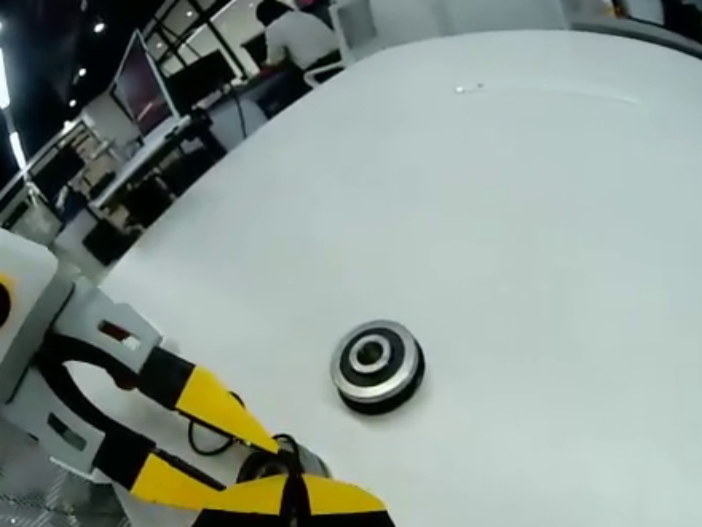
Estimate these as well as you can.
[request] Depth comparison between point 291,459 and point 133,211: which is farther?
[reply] point 133,211
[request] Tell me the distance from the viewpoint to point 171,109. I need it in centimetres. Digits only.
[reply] 56.8
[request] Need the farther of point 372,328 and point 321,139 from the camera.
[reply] point 321,139
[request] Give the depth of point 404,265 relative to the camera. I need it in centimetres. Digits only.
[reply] 21.0
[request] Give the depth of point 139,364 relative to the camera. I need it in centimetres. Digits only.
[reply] 11.6
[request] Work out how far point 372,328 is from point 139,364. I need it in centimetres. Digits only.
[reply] 10.8
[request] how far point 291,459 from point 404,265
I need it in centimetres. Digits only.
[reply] 13.2
